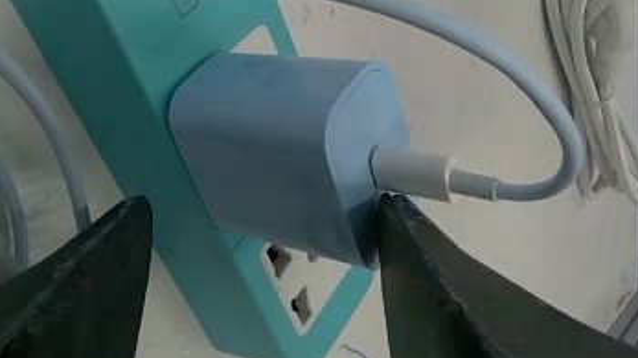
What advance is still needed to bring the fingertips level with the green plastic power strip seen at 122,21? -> About 2.8 cm, forward only.
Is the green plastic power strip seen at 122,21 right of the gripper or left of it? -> Left, no doubt.
